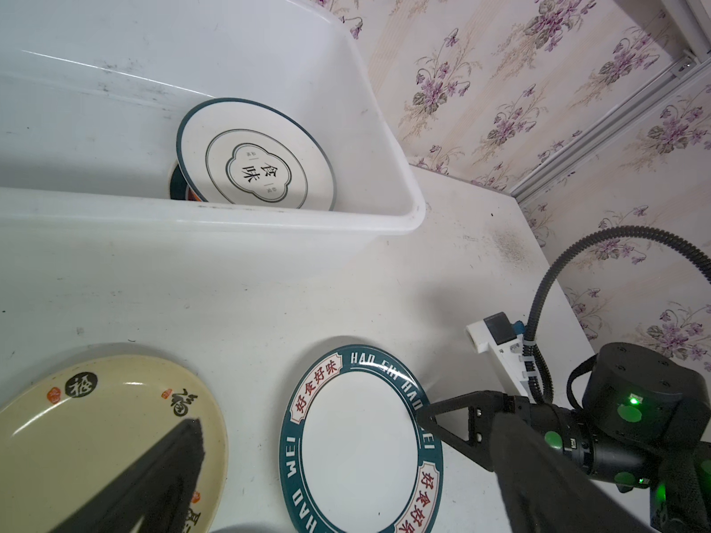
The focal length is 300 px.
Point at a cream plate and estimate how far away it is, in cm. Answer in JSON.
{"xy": [250, 158], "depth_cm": 34.9}
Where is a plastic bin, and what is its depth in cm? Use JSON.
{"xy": [67, 87], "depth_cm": 31.9}
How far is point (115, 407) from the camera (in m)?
0.221
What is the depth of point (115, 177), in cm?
30.1
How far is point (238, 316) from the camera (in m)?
0.301
